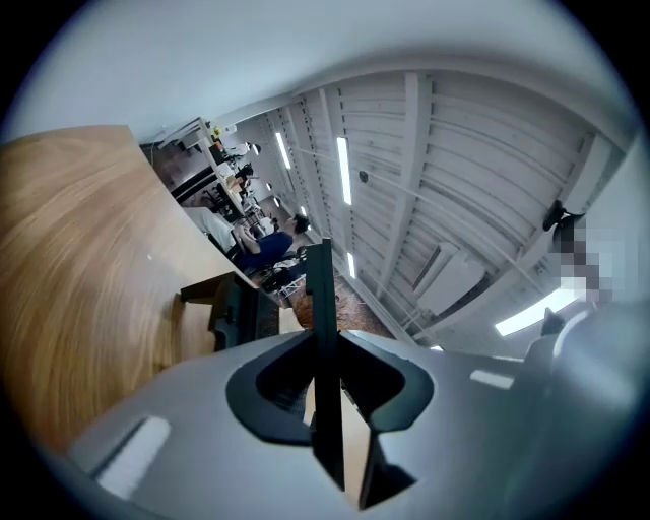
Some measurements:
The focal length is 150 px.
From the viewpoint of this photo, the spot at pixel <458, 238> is 175.5 centimetres away.
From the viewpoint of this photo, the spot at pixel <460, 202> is 148.5 centimetres away.
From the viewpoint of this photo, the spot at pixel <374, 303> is 465.8 centimetres away.
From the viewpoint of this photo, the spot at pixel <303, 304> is 45.3 centimetres away.
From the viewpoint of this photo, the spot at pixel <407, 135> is 132.8 centimetres away.
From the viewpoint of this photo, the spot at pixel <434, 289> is 223.0 centimetres away.
